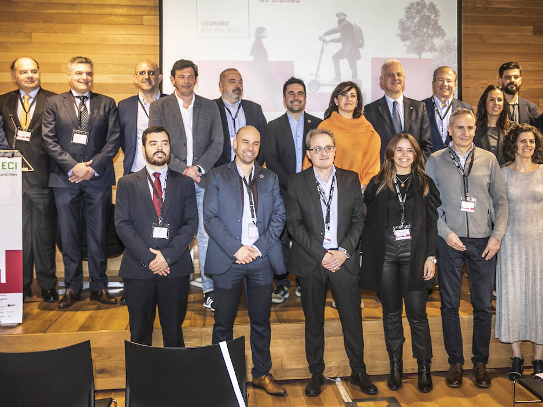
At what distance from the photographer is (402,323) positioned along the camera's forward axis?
3388 millimetres

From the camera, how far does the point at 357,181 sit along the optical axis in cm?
320

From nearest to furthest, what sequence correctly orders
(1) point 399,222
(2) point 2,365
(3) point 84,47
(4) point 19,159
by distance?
(2) point 2,365 → (1) point 399,222 → (4) point 19,159 → (3) point 84,47

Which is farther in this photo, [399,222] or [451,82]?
[451,82]

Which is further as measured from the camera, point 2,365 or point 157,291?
point 157,291

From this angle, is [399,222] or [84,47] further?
[84,47]

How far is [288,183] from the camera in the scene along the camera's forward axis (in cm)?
322

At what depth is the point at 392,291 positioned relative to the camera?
123 inches

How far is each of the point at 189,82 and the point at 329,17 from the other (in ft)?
7.05

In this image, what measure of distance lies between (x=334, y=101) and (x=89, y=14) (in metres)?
3.01

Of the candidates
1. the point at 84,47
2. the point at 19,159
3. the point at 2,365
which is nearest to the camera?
the point at 2,365

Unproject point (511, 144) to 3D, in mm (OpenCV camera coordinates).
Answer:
(1569, -384, 3294)

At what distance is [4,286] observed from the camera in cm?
362

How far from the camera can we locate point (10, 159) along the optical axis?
364 cm

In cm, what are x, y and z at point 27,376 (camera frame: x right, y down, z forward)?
(-87, 62, 192)

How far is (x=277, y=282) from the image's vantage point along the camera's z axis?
4235 millimetres

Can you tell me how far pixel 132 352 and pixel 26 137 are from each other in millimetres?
2840

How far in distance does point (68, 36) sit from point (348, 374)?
4246mm

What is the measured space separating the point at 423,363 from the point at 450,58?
11.7ft

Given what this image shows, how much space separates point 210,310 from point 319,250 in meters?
1.23

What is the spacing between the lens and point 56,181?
4023 millimetres

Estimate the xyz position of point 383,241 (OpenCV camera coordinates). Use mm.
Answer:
(680, 229, 3106)

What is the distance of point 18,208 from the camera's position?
3655 mm
